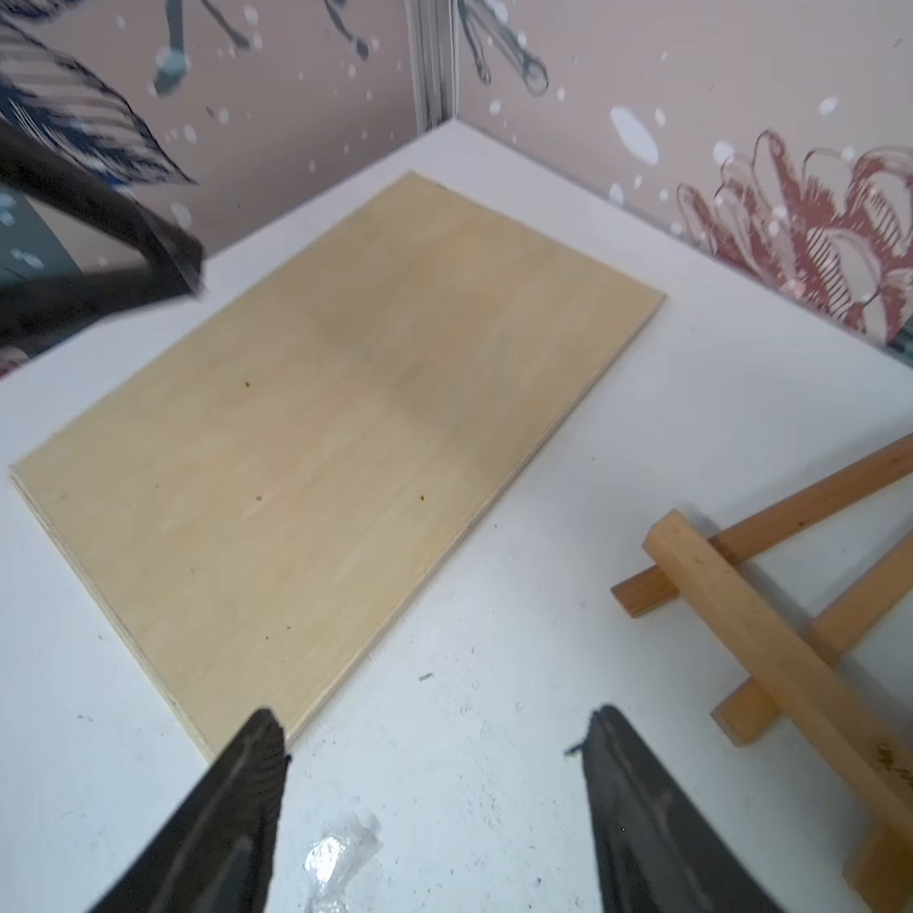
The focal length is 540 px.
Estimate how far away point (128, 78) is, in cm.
47.8
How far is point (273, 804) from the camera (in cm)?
9.1
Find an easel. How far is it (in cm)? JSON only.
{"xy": [910, 784], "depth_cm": 24.0}
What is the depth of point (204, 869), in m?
0.07
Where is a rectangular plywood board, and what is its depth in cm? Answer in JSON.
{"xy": [254, 500], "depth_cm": 37.8}
